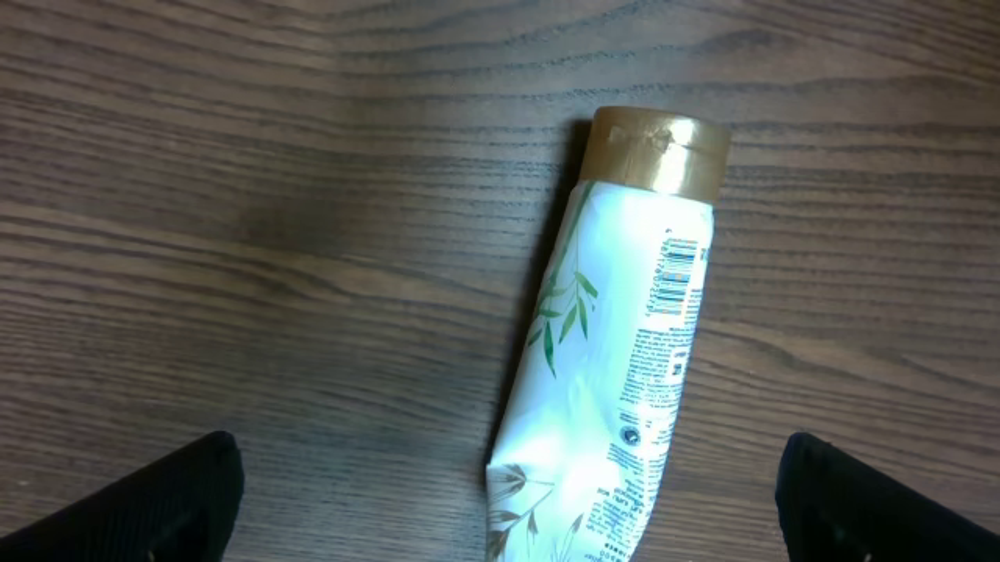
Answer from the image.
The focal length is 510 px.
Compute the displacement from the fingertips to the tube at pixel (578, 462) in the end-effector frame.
1.2 inches to the right, 2.9 inches down, 2.8 inches forward
